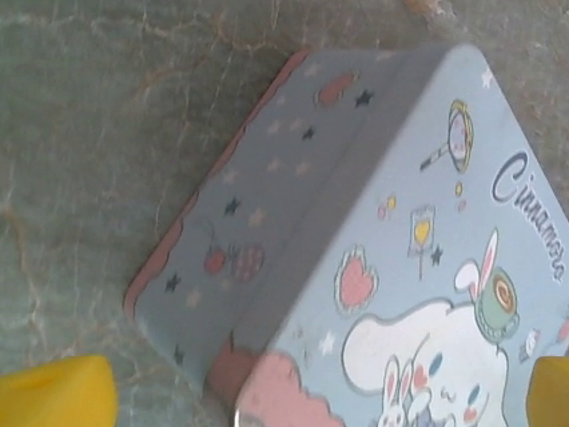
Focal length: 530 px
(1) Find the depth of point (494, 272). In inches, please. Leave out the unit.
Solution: 7.2
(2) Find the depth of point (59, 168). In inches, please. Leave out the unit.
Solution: 6.3
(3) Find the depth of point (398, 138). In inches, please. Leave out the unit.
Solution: 5.5
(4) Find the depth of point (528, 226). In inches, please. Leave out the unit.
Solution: 7.5
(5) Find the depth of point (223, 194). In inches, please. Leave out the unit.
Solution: 6.9
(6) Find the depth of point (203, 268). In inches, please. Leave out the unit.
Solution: 6.2
